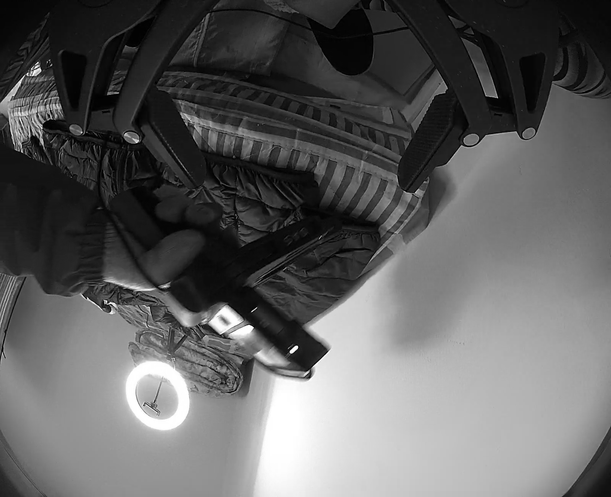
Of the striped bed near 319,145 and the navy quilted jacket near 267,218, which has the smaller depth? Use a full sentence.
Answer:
When the striped bed near 319,145 and the navy quilted jacket near 267,218 are compared by distance to the camera, the closer is the striped bed.
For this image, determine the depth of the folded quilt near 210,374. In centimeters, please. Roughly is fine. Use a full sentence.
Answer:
The folded quilt near 210,374 appears at a camera distance of 118 centimeters.
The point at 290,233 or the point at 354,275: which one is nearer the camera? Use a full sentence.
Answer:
Between the point at 290,233 and the point at 354,275, the one that comes first in depth is the point at 290,233.
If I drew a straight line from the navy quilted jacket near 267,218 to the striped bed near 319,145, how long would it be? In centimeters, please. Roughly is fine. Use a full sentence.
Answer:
The straight-line distance between the navy quilted jacket near 267,218 and the striped bed near 319,145 is 12 centimeters.
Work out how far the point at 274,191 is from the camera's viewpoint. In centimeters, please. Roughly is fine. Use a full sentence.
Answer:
The distance from the camera to the point at 274,191 is 26 centimeters.
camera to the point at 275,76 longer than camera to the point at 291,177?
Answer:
Yes
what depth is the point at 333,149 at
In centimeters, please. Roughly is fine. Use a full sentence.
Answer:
In camera coordinates, the point at 333,149 has a depth of 24 centimeters.
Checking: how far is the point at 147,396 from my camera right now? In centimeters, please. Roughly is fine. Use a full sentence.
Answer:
From the lens, the point at 147,396 is about 59 centimeters away.
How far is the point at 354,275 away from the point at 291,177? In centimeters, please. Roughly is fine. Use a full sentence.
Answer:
The estimated distance from the point at 291,177 to the point at 354,275 is 20 centimeters.
